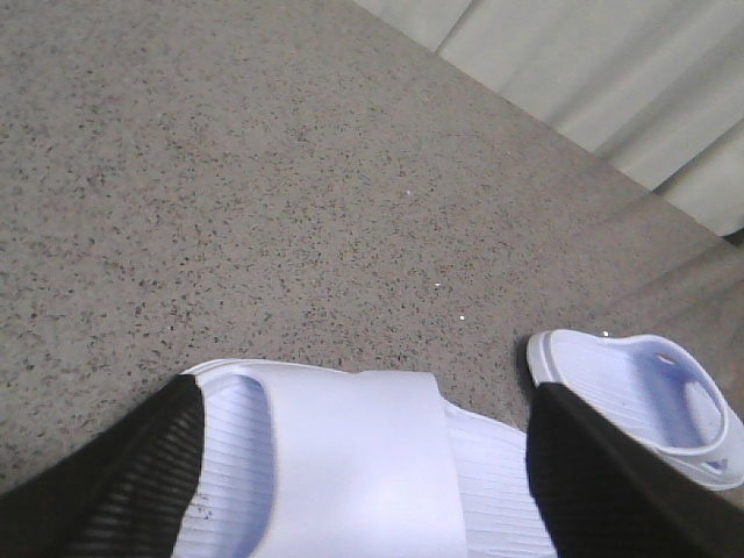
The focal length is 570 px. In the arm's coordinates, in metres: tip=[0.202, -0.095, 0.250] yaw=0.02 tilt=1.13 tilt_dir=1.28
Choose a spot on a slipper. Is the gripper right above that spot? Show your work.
Slipper: pixel (642, 380)
Going straight down, the gripper lands at: (141, 549)
Offset right in the image ≈ 0.345 m
Offset up in the image ≈ 0.163 m
Image right, in the arm's axes = (cos(yaw), sin(yaw)) = (cos(0.02), sin(0.02)) = (1.000, 0.020)
Image up, in the arm's axes = (-sin(yaw), cos(yaw)) = (-0.020, 1.000)
Move = offset right × image right + offset up × image up = 0.345 × (1.000, 0.020) + 0.163 × (-0.020, 1.000) = (0.342, 0.170) m
Goal = tip + move = (0.202, -0.095) + (0.342, 0.170) = (0.544, 0.075) m
Length of the move = √(0.342² + 0.170²) = 0.382 m
Lined up (within 0.02 m)? 0.382 ≥ 0.02, so no
